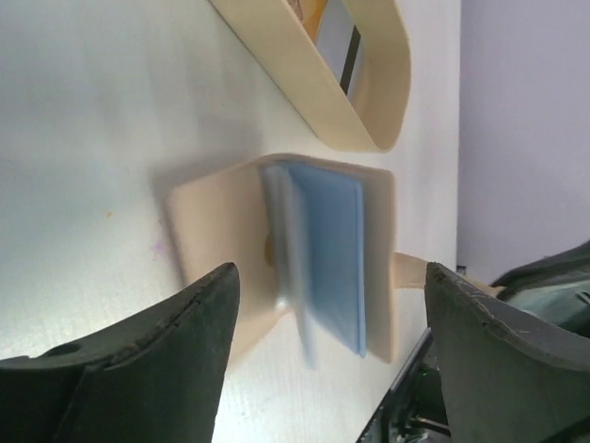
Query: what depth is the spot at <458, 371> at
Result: 10.5cm.
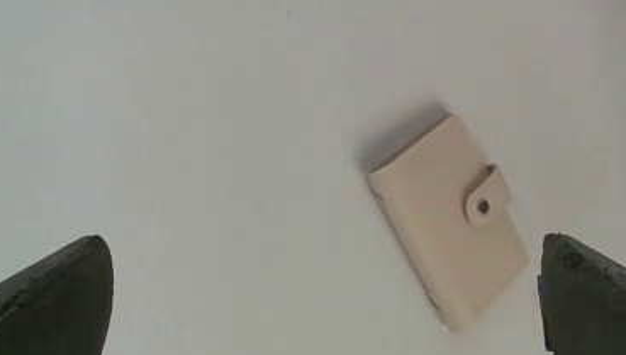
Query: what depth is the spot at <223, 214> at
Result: 35.5cm.
